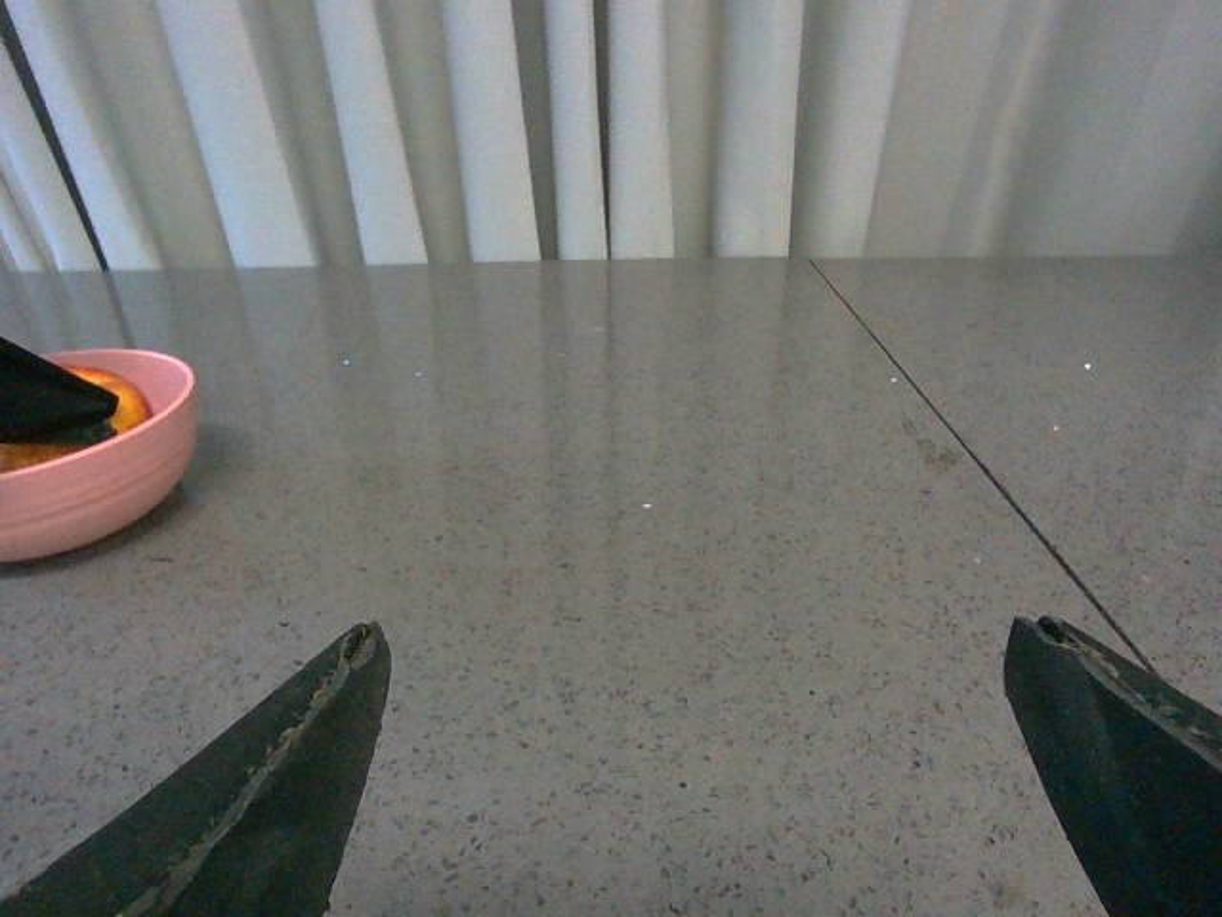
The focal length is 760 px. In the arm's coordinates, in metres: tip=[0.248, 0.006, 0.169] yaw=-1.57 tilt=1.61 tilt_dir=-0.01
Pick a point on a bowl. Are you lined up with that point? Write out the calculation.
Bowl: at (86, 469)
Where the gripper would land if lowered vertically: below the image
Offset right in the image: about -0.209 m
Offset up in the image: about 0.174 m
Image right, in the arm's axes = (cos(yaw), sin(yaw)) = (cos(-1.57), sin(-1.57)) = (0.001, -1.000)
Image up, in the arm's axes = (-sin(yaw), cos(yaw)) = (1.000, 0.001)
Move = offset right * image right + offset up * image up = -0.209 * (0.001, -1.000) + 0.174 * (1.000, 0.001) = (0.174, 0.209) m
Target = tip + move = (0.248, 0.006) + (0.174, 0.209) = (0.422, 0.215) m
Length of the move = sqrt(0.174^2 + 0.209^2) = 0.272 m
Lined up (within 0.02 m)? 0.272 >= 0.02, so no
